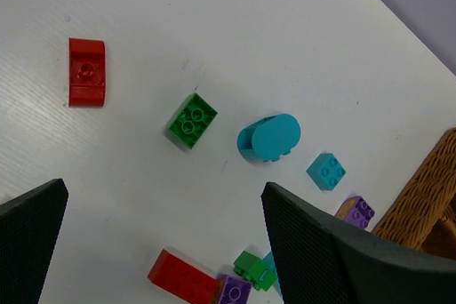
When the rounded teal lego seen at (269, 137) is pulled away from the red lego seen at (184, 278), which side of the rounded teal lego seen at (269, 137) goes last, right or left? left
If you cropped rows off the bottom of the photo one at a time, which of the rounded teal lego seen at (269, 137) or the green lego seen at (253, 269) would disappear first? the green lego
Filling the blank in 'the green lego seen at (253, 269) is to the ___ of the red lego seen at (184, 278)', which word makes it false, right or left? left
